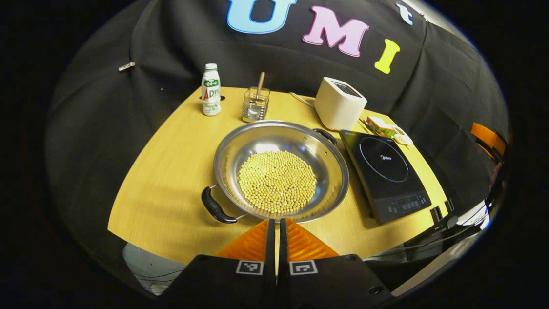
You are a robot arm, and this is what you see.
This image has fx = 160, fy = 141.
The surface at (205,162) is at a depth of 0.355 metres.
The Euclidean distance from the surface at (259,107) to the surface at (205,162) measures 0.247 metres.
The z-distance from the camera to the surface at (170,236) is 0.204 metres.
